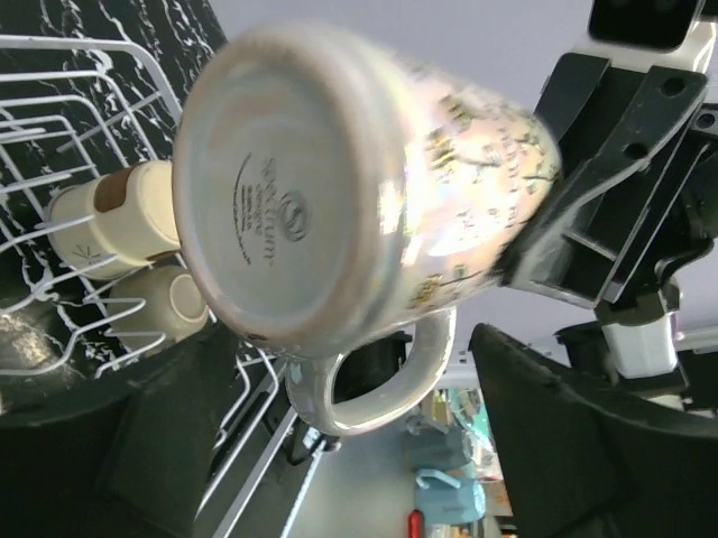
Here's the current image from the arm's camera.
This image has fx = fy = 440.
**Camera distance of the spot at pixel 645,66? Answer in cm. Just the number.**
19

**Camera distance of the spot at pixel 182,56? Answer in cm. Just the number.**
53

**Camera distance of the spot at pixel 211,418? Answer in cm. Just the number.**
12

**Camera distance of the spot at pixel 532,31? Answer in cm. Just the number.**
60

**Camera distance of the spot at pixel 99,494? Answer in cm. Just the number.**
7

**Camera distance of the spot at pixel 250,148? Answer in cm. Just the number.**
11

